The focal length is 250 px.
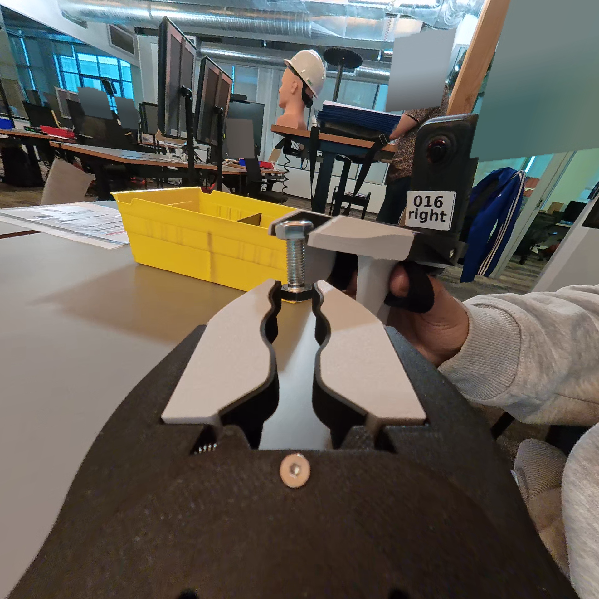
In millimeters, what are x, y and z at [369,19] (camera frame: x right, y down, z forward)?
(991, -3960, 3554)

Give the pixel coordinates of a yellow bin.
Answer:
(201, 233)

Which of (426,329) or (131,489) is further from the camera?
(426,329)

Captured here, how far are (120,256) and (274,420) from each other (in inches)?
15.10

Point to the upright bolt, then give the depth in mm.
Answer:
(295,256), 128 mm

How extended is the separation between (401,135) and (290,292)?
6.779 feet

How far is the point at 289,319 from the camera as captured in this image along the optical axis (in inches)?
13.04

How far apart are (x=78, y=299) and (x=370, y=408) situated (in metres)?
0.359

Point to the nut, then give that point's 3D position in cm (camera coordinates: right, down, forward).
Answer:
(295, 292), at (-0.2, -0.3, 13.0)

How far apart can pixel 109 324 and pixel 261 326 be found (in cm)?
25.4

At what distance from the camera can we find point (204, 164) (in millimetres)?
2692

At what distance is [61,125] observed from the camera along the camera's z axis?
12.212 ft

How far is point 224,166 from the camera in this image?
3.302 metres

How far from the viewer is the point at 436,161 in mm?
191

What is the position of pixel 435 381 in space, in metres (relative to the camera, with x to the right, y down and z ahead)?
(0.040, 0.024, 0.073)

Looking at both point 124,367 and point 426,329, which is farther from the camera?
point 124,367

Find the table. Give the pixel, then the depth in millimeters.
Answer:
(65, 324), 254 millimeters

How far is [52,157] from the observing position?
3395 mm

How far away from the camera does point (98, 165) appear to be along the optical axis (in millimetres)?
2002

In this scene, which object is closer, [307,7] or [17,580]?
[17,580]

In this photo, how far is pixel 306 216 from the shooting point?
14.1 cm
